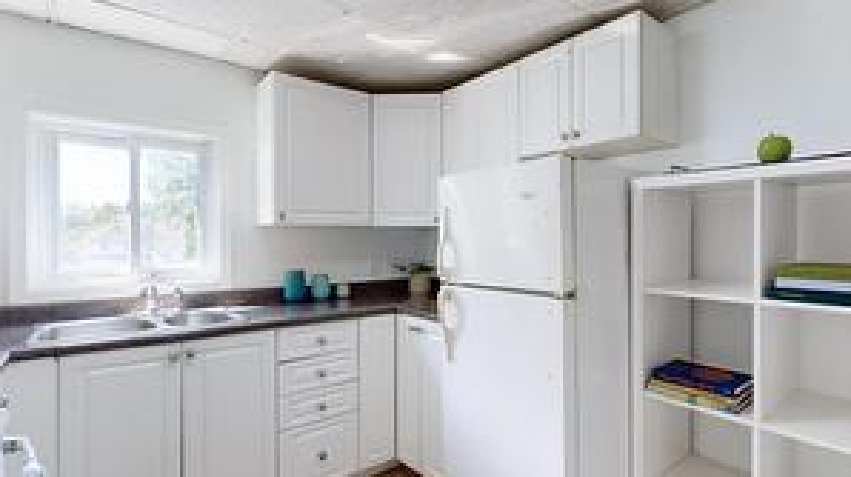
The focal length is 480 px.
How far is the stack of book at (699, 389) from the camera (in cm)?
161.4
